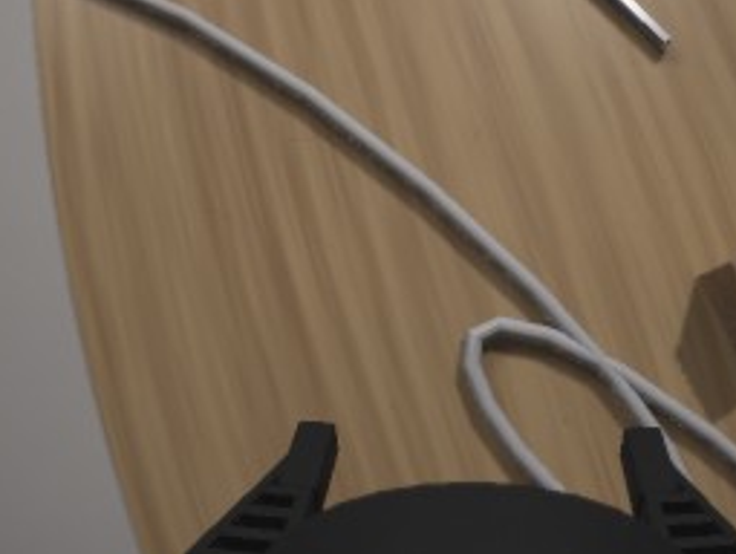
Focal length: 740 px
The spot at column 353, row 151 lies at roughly 22.3 centimeters from the camera.
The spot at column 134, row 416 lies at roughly 20.9 centimeters from the camera.
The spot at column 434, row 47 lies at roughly 23.0 centimeters from the camera.
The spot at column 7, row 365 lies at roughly 21.2 centimeters from the camera.
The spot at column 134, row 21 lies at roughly 23.2 centimeters from the camera.
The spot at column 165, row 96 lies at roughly 22.6 centimeters from the camera.
